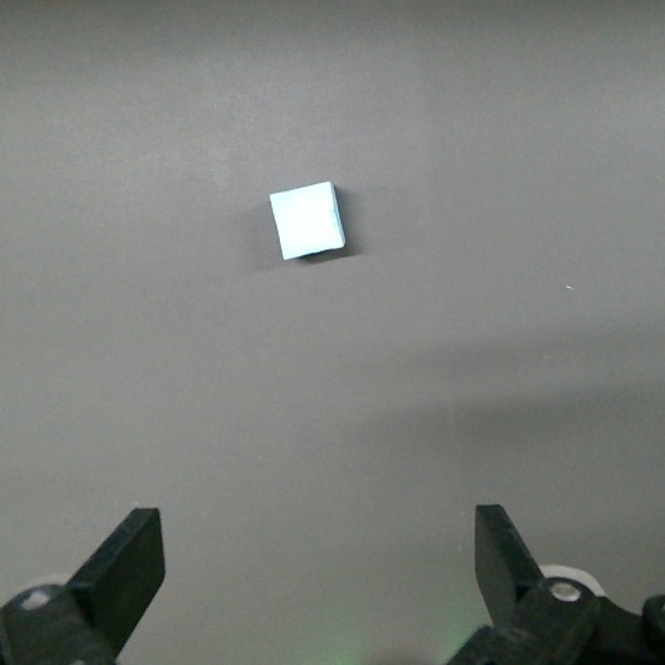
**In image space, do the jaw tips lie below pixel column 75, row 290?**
Yes.

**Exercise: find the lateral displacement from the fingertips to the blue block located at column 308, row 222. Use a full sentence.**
To line the gripper up with the blue block located at column 308, row 222, it needs to move 3.5 cm left.

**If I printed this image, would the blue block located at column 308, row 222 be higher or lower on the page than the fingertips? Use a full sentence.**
The blue block located at column 308, row 222 is higher in the image.

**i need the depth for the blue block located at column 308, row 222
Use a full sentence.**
The image puts the blue block located at column 308, row 222 at a depth of 51.0 cm.

